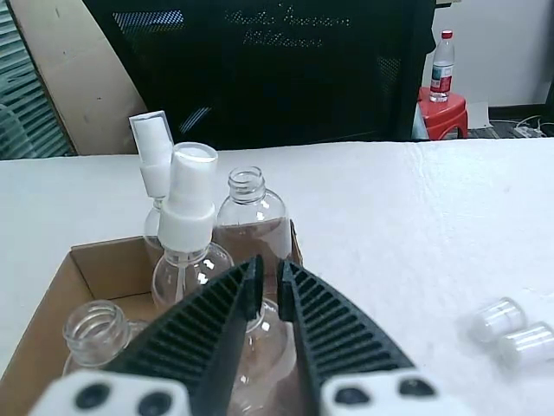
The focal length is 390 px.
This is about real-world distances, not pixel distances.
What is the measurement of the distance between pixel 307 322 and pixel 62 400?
5.7 cm

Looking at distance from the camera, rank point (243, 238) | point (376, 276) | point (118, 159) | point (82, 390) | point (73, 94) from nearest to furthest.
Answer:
point (82, 390)
point (243, 238)
point (376, 276)
point (118, 159)
point (73, 94)

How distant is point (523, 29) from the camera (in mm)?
1970

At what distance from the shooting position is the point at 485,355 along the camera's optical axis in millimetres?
249

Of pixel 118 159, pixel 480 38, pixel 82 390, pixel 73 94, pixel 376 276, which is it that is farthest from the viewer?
pixel 480 38

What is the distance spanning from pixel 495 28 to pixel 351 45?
5.997ft

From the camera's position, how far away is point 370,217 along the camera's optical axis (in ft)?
1.23

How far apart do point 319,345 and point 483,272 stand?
10.16 inches

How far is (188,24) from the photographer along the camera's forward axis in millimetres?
562

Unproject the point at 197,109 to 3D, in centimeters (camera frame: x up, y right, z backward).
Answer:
(17.1, -15.0, -67.5)

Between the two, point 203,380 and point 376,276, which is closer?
point 203,380

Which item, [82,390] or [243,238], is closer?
[82,390]

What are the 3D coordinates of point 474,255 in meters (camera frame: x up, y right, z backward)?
(-0.038, 0.156, -0.322)

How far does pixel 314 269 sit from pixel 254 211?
12.2 centimetres

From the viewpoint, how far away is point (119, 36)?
59.3cm

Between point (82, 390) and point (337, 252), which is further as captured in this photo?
point (337, 252)

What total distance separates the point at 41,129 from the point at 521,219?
1.37 meters

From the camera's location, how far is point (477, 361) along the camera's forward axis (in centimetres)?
24.7

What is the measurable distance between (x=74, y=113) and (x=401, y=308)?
148.1 centimetres

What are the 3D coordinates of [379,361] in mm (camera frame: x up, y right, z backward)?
(-34, 21, -88)

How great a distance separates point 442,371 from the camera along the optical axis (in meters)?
0.24

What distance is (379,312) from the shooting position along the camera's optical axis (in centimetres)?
28.4

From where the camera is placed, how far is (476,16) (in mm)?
1945
